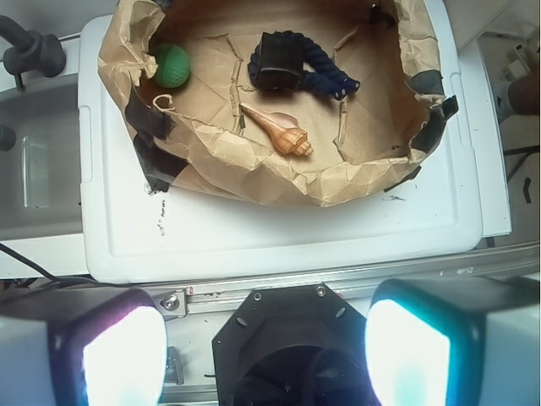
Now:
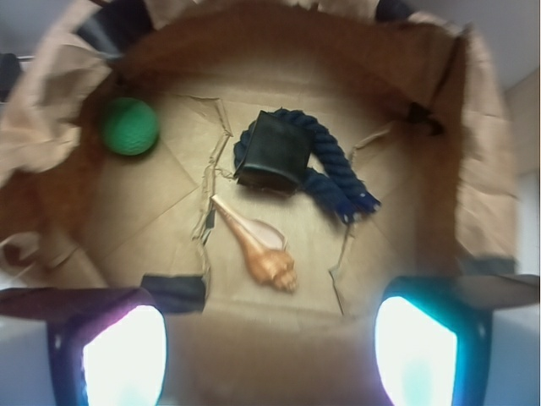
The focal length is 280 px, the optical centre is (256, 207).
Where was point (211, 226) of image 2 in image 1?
[243, 126]
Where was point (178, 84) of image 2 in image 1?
[194, 30]
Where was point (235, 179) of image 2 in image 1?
[253, 90]
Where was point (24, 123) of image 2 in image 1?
[120, 57]
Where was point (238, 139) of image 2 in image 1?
[249, 61]
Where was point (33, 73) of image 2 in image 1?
[120, 22]
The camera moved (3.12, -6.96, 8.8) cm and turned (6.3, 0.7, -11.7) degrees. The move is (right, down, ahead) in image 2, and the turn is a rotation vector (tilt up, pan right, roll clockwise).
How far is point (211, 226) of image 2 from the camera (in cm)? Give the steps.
Same point in image 1: (243, 126)
Lens distortion: small
Without the rotation = (243, 126) rotated by (-6.3, -0.7, 11.7) degrees = (253, 157)
Parallax in y = 157 - 226 = -69 px
Pixels from centre = 157 - 207 = -50 px
Depth = (focal length * move down - pixels from centre * move ahead) / parallax = (280 * (-6.96) - (-50) * 8.8) / (-69) = (-1948.8 - (-440)) / (-69) = -1508.8 / (-69) = 21.9 cm
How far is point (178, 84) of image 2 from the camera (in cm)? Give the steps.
Same point in image 1: (194, 30)
Lens distortion: too large to triangulate
Depth ≈ 23.8 cm
